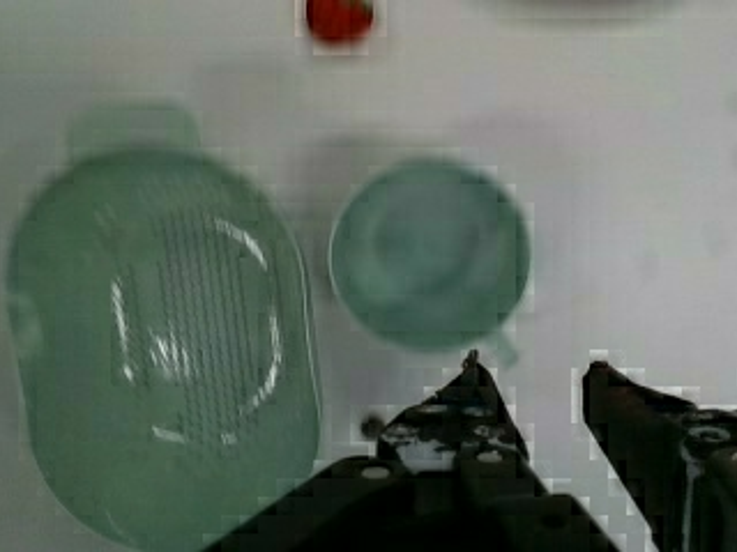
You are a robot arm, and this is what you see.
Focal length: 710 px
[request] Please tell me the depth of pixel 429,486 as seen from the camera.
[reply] It's about 0.113 meters away.
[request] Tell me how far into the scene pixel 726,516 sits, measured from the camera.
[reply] Maybe 0.111 meters.
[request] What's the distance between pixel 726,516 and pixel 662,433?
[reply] roughly 0.027 meters
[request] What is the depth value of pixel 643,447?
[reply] It's 0.144 meters away.
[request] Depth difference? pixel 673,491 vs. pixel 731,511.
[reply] 0.023 meters, approximately.
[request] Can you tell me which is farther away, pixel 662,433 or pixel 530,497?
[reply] That's pixel 662,433.
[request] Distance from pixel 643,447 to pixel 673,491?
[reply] About 0.014 meters.
